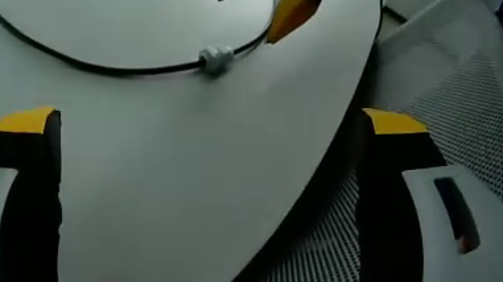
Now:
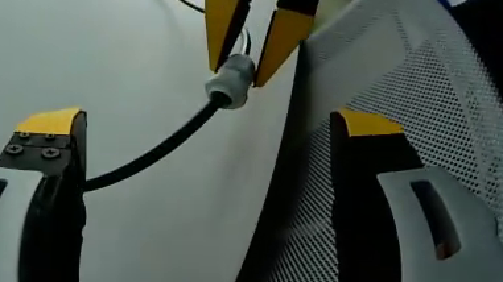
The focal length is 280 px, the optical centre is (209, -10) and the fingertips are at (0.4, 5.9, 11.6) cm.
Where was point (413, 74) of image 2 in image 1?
[468, 77]
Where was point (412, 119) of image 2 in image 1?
[463, 124]
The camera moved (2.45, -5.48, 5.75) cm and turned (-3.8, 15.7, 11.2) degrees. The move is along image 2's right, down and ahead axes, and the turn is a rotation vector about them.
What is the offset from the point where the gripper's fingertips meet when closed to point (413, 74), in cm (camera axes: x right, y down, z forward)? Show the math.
Match in image 1: (468, 77)
Lens distortion: too large to triangulate
Depth ≈ 18.7 cm
Right of the camera ≈ 17.7 cm
Down from the camera ≈ 7.3 cm
From the fingertips = (right, down, depth) - fingertips = (17.7, 7.3, 18.7) - (0.4, 5.9, 11.6) = (17.3, 1.4, 7.1) cm
Between the fingers? no
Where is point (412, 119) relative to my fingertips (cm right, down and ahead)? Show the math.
Match in image 1: (463, 124)
Lens distortion: too large to triangulate
Depth ≈ 16.0 cm
Right of the camera ≈ 16.0 cm
Down from the camera ≈ 10.2 cm
From the fingertips = (right, down, depth) - fingertips = (16.0, 10.2, 16.0) - (0.4, 5.9, 11.6) = (15.6, 4.3, 4.4) cm
Between the fingers? no
